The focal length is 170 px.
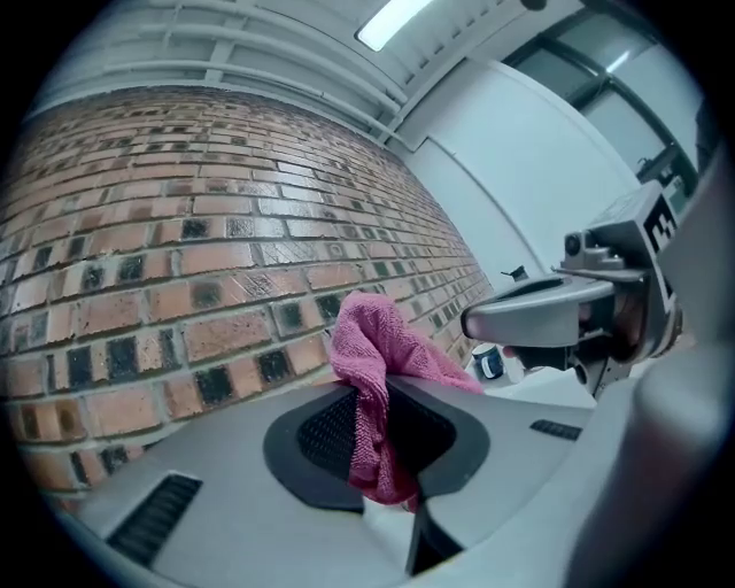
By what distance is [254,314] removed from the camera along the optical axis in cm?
21.8

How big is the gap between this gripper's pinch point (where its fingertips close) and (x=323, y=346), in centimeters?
17.4

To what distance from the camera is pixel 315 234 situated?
1.163 feet

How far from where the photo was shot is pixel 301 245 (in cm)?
32.1

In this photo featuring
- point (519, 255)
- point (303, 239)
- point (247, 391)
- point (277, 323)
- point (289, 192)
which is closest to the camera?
point (247, 391)

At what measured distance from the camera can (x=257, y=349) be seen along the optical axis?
0.661 feet

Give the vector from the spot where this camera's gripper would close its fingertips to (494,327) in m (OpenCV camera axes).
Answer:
(0.074, -0.030, -0.012)

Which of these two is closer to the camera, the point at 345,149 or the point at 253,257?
the point at 253,257

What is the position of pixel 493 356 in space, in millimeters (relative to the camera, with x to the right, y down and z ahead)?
(337, 175, 395)

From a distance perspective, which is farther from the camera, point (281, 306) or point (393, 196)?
point (393, 196)

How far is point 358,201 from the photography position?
0.534 metres

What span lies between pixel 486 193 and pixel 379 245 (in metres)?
1.244

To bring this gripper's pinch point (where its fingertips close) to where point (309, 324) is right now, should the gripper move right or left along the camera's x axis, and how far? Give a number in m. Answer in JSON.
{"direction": "left", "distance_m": 0.102}

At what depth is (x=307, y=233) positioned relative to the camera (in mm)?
342

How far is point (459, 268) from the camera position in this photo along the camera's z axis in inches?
33.94

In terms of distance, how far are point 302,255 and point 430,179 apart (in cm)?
157.9

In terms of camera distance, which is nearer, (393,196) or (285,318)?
(285,318)

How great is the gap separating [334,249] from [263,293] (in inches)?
7.18

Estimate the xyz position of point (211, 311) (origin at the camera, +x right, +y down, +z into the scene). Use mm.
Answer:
(-208, 26, 182)

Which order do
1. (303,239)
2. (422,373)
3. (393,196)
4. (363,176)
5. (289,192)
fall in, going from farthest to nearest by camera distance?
1. (393,196)
2. (363,176)
3. (289,192)
4. (303,239)
5. (422,373)

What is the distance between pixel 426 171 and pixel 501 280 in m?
1.159

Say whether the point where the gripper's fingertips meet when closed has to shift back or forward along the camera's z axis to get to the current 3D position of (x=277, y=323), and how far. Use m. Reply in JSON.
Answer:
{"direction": "forward", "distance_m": 0.123}

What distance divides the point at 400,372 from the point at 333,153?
84.8cm

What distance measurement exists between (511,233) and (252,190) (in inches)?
59.39

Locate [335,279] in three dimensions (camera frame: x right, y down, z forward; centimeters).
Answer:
(-6.4, -2.5, 33.5)

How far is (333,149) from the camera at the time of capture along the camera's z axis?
0.643 meters

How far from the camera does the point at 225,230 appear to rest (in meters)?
0.235
